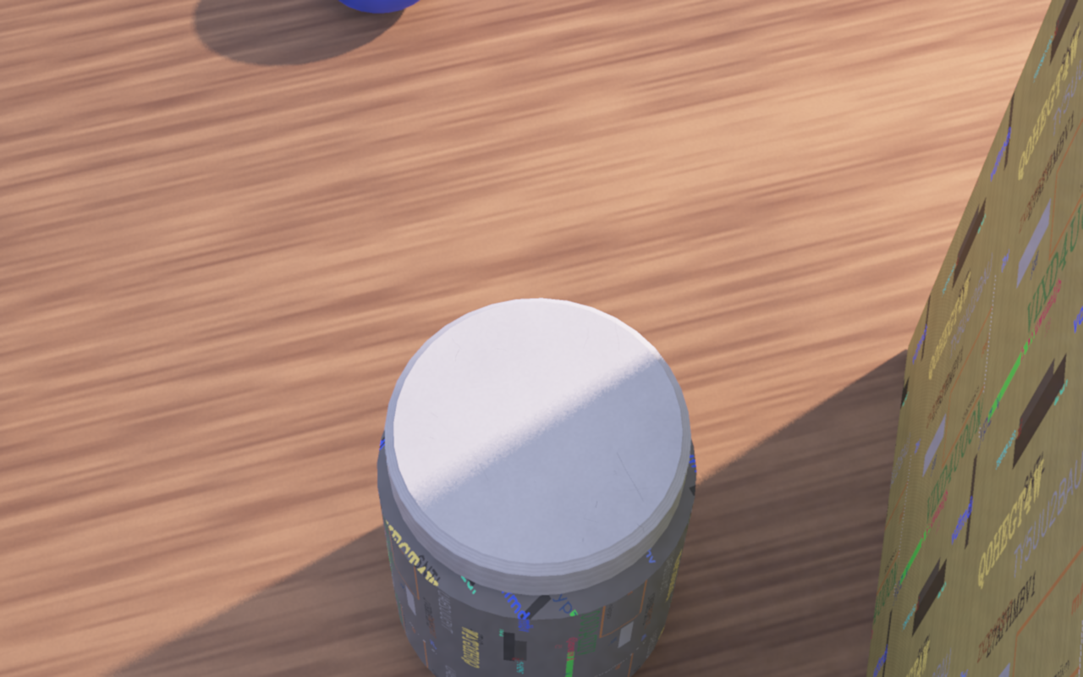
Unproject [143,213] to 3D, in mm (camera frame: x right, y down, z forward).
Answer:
(-113, -35, 508)

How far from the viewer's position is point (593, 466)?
36.9 centimetres

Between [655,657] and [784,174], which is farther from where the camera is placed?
[784,174]

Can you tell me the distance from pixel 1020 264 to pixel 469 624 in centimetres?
13.9

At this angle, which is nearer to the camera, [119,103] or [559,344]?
[559,344]

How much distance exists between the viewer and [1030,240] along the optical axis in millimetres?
332

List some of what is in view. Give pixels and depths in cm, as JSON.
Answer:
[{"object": "jar", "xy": [536, 493], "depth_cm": 36.6}]

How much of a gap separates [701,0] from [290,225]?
0.475 ft

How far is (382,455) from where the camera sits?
39.0cm

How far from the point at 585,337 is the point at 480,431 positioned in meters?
0.031

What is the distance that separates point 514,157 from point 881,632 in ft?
0.572

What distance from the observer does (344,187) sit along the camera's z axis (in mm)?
513

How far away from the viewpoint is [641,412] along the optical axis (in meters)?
0.375

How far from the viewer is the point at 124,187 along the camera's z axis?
1.679 ft

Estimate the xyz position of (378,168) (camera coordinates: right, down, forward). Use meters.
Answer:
(-0.047, -0.049, 0.516)

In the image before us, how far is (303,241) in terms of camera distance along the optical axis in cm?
50.4

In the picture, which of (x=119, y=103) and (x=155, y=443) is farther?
(x=119, y=103)

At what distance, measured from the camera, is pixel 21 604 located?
1.483ft
